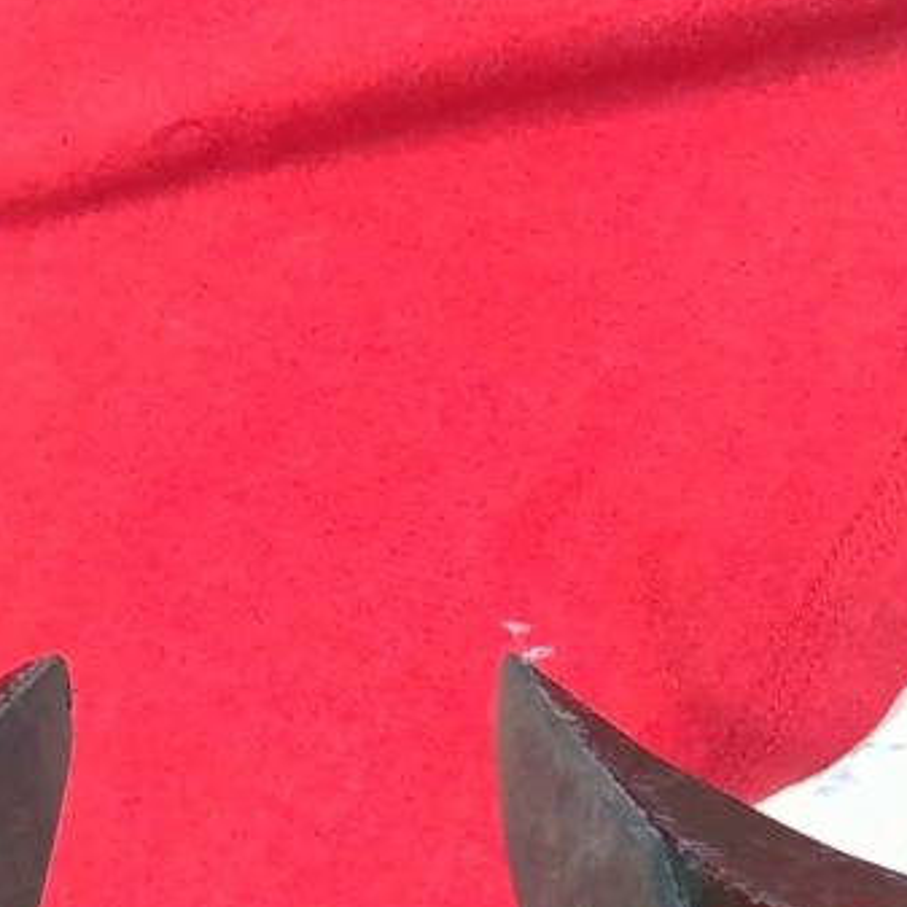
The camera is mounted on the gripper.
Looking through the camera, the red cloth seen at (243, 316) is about 25.2 cm away.
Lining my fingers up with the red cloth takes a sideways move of 1.3 cm left.
